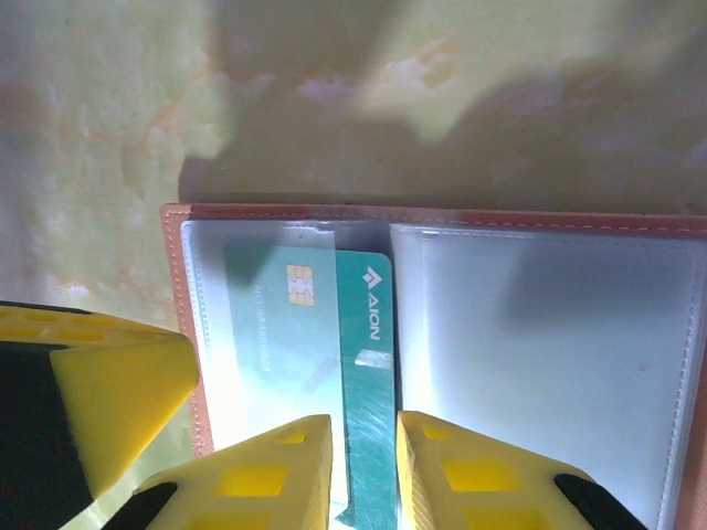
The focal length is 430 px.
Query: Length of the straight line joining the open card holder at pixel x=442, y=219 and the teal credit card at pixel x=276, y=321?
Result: 5.6 cm
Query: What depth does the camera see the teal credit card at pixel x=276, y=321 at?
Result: 12.4 cm
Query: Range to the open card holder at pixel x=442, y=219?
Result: 10.2 cm
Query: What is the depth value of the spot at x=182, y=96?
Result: 13.4 cm
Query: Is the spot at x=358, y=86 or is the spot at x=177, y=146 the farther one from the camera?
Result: The spot at x=177, y=146
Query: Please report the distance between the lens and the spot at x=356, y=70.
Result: 10.5 cm
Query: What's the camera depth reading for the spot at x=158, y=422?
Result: 11.0 cm
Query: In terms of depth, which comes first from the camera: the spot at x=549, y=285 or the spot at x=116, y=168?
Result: The spot at x=549, y=285
